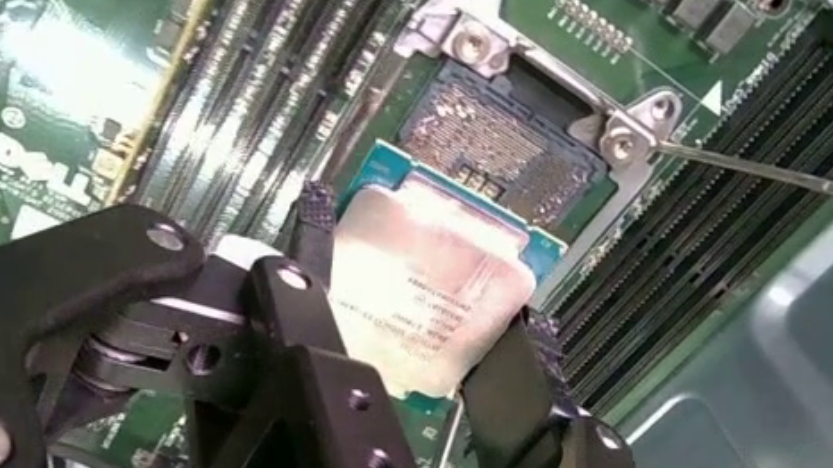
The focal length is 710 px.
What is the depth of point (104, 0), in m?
0.163
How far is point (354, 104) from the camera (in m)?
0.175
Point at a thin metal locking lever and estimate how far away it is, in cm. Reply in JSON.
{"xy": [799, 179], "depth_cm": 13.8}
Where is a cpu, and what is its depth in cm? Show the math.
Pixel: (429, 284)
Opposite edges: (335, 234), (503, 333)
Size in pixels = √((503 - 335)² + (333 - 234)²) = 195 px
Physical size ≈ 4.2 cm
Distance from the camera = focal length · physical size / size in pixels = 710 · 4.2 / 195 = 15.3 cm
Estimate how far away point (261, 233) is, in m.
0.194
